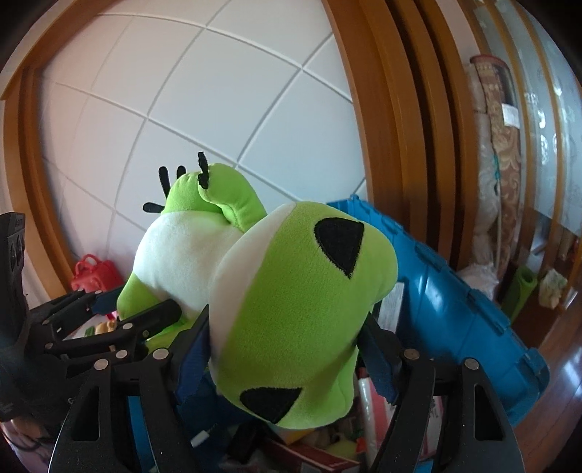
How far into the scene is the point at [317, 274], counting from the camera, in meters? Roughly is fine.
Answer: 0.09
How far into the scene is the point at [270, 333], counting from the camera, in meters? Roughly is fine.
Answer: 0.09
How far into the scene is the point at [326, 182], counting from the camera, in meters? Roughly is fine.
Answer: 0.76
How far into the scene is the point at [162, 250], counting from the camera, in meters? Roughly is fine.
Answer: 0.15
